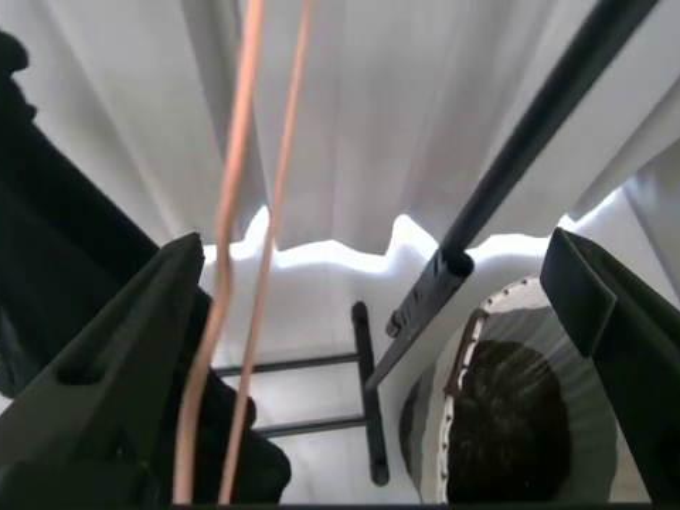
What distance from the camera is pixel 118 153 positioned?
0.83 metres

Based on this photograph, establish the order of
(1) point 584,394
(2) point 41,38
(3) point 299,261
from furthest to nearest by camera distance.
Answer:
(3) point 299,261 > (1) point 584,394 > (2) point 41,38

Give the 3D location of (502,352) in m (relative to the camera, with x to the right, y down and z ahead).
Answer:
(0.362, 0.216, 1.013)

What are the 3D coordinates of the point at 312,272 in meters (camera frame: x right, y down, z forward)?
(-0.070, 0.045, 1.172)

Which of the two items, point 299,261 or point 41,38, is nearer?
point 41,38

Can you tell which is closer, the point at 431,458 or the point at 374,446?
the point at 431,458

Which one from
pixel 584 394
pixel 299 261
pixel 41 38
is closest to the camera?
pixel 41 38

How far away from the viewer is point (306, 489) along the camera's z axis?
3.200ft

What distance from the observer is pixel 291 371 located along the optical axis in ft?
3.52

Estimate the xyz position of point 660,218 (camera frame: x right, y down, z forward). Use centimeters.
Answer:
(89.4, -10.1, 125.0)

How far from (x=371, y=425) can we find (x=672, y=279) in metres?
0.94

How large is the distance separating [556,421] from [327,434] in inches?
19.14

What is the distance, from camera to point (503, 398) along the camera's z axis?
1.04 meters

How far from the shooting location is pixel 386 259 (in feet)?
3.92

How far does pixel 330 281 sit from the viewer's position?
1.17 meters

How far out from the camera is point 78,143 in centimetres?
80.1

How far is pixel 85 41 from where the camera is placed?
0.62m

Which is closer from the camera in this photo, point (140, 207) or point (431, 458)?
point (431, 458)

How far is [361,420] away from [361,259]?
0.40 meters

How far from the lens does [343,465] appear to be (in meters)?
1.00

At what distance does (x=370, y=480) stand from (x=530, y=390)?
15.93 inches

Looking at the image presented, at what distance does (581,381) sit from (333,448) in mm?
533

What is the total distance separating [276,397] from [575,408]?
628 mm
